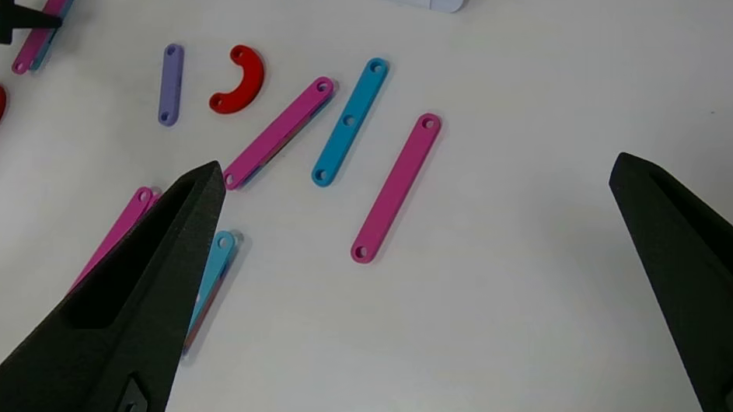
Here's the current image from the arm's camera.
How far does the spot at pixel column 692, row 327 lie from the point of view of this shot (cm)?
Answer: 10.6
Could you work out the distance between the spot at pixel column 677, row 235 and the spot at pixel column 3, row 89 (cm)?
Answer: 70.8
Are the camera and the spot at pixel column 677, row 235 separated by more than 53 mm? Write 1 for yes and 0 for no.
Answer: 1
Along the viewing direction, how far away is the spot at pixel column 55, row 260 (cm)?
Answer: 50.0
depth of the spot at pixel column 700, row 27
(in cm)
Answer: 35.0
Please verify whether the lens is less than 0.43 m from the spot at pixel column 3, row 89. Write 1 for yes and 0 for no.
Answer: 0
